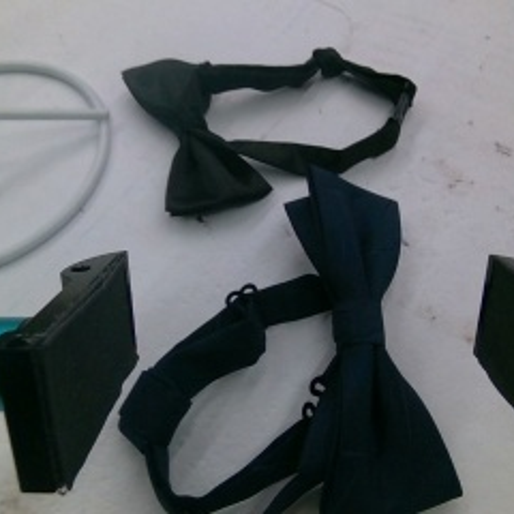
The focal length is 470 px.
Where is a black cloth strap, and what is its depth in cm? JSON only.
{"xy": [217, 183], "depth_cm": 20.2}
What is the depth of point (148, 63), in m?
0.262
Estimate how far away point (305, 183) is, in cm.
21.5
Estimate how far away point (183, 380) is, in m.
0.157
